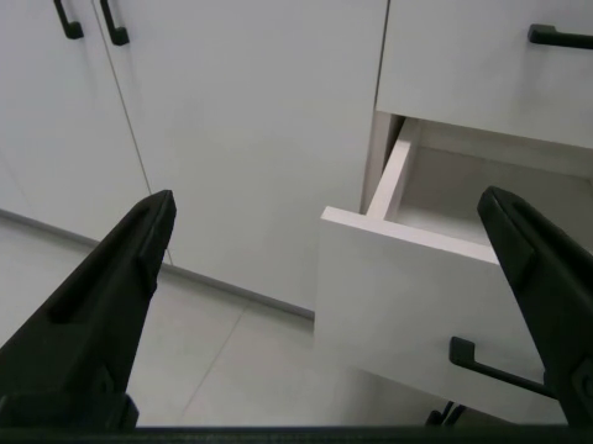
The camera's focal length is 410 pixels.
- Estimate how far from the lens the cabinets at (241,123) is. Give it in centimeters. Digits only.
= 56.7
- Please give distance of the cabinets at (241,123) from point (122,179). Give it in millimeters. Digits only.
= 297
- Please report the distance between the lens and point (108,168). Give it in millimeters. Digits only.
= 732
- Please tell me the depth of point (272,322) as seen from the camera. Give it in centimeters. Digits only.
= 85.3
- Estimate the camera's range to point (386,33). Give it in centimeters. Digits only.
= 43.2
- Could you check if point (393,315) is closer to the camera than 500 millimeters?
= Yes.
